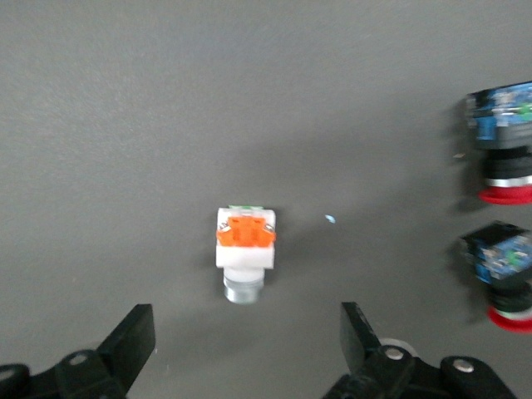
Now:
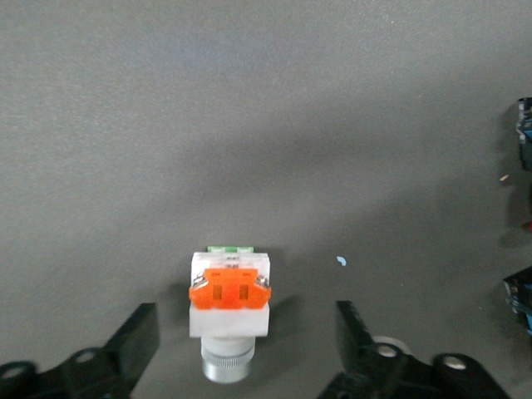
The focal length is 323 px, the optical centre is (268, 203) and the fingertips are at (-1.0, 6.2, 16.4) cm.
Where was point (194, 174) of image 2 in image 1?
[219, 150]
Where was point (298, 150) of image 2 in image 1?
[296, 133]
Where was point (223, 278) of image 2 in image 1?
[240, 224]
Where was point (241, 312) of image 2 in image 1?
[253, 249]
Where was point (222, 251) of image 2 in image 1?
[239, 208]
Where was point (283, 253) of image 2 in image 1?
[285, 212]
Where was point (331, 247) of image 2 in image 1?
[322, 208]
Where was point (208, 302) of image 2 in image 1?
[229, 241]
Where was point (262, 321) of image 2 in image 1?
[269, 257]
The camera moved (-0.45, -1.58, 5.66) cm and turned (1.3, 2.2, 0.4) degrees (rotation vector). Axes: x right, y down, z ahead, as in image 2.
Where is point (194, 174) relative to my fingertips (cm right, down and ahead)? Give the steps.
In image 1: (219, 150)
Lens distortion: small
Without the rotation = (219, 150) rotated by (-1.3, -2.2, -0.4) degrees = (206, 158)
Disparity in y = 158 - 174 = -16 px
Pixels from centre = 158 - 203 = -45 px
Depth = (focal length * move down - pixels from centre * move ahead) / disparity = (323 * (-1.58) - (-45) * 5.66) / (-16) = (-510.34 - (-254.7)) / (-16) = -255.64 / (-16) = 16.0 cm
Right of the camera = (x - centre x) * depth / focal length = (194 - 268) * 16.0 / 323 = -3.7 cm
Down from the camera = (y - centre y) * depth / focal length = (174 - 203) * 16.0 / 323 = -1.4 cm
From the fingertips = (right, down, depth) - fingertips = (-3.7, -1.4, 16.0) - (-1.0, 6.2, 16.4) = (-2.7, -7.6, -0.4) cm
Between the fingers? no
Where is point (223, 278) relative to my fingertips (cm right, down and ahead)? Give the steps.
In image 1: (240, 224)
Lens distortion: small
Without the rotation = (240, 224) rotated by (-1.3, -2.2, -0.4) degrees = (228, 232)
Disparity in y = 232 - 278 = -46 px
Pixels from centre = 232 - 203 = 29 px
Depth = (focal length * move down - pixels from centre * move ahead) / disparity = (323 * (-1.58) - 29 * 5.66) / (-46) = (-510.34 - 164.14) / (-46) = -674.48 / (-46) = 14.7 cm
Right of the camera = (x - centre x) * depth / focal length = (223 - 268) * 14.7 / 323 = -2.0 cm
Down from the camera = (y - centre y) * depth / focal length = (278 - 203) * 14.7 / 323 = 3.4 cm
From the fingertips = (right, down, depth) - fingertips = (-2.0, 3.4, 14.7) - (-1.0, 6.2, 16.4) = (-1.0, -2.8, -1.7) cm
Between the fingers? no
